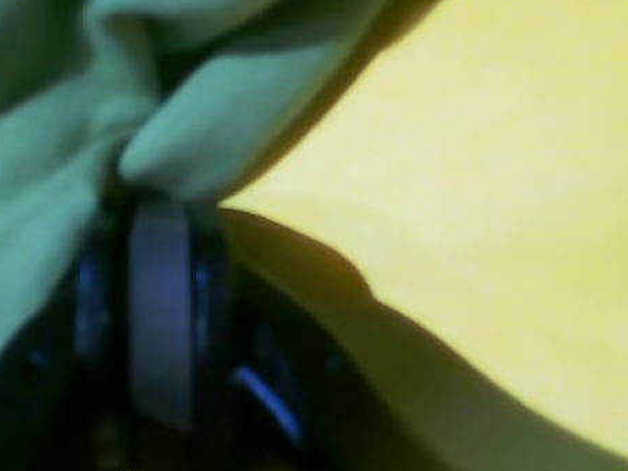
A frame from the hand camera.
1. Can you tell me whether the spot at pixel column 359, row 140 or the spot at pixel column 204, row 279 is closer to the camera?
spot at pixel column 204, row 279
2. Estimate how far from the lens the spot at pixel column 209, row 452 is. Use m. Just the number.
0.090
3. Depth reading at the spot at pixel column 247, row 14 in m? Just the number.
0.105
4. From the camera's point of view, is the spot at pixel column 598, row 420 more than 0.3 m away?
No
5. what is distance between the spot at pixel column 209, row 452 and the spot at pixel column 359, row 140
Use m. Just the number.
0.048
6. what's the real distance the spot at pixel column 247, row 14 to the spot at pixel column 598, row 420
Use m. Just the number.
0.070
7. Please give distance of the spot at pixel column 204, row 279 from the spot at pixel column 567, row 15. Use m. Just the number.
0.054
